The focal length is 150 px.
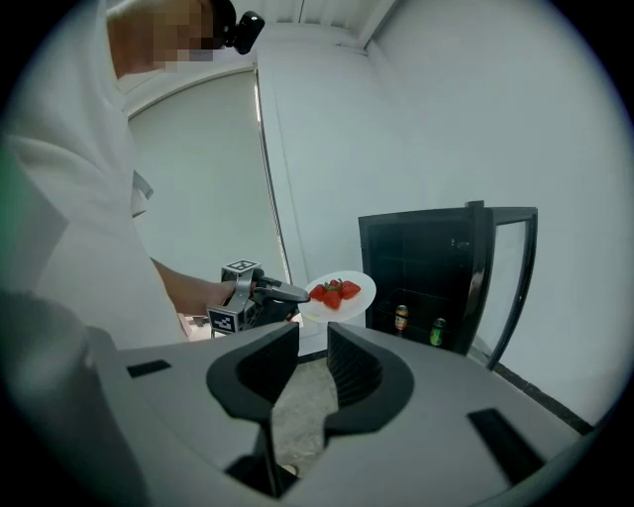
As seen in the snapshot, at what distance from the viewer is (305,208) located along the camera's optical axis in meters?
0.85

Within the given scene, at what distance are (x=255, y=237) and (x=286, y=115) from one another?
814mm

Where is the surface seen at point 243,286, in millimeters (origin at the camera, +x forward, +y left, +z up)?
(243, 130, -61)

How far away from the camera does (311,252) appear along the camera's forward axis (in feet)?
2.96

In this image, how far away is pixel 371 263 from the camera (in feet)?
1.78

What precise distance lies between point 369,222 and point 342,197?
1.450 ft

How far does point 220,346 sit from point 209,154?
48.54 inches

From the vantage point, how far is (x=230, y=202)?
34.73 inches

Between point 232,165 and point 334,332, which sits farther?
point 232,165

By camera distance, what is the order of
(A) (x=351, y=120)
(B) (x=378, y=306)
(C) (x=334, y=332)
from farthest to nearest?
(A) (x=351, y=120), (B) (x=378, y=306), (C) (x=334, y=332)

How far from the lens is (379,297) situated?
61.4cm

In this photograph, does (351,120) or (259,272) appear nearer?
(259,272)

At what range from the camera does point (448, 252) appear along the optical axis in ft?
1.41

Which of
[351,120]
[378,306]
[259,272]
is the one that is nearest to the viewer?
[259,272]

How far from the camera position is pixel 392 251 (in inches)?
25.22

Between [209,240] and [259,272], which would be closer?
[259,272]

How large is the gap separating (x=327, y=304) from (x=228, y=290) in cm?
18.4

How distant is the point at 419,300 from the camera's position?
0.65m

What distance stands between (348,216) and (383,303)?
21.36 inches

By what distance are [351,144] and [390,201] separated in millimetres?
459

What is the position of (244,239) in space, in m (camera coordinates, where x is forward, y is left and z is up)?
(0.946, 0.494, 0.087)

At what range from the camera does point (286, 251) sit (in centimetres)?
87.9

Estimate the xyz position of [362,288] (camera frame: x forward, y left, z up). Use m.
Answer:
(0.290, -0.090, -0.074)
